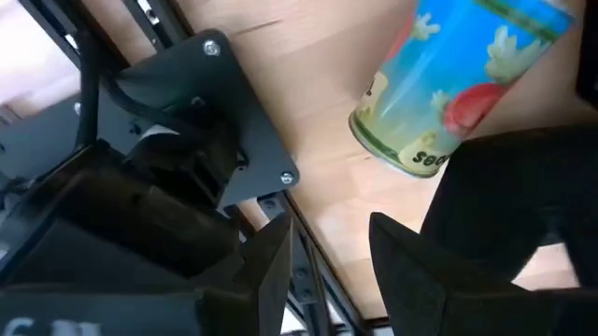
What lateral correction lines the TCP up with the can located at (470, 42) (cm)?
7 to the right
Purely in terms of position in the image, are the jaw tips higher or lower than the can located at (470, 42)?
lower
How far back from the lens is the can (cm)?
14
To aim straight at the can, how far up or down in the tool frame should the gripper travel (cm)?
6 up
